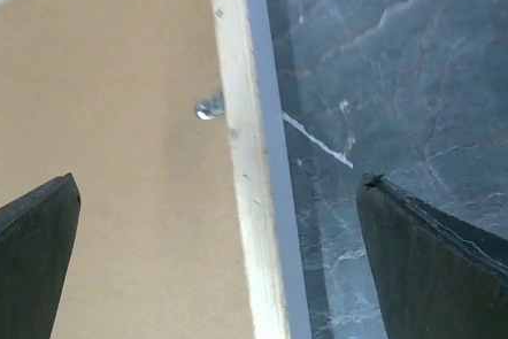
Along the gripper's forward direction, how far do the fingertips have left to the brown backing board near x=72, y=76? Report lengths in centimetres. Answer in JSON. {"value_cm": 9.8}
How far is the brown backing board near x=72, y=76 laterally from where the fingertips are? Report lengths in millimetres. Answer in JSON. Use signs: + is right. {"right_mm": -73}
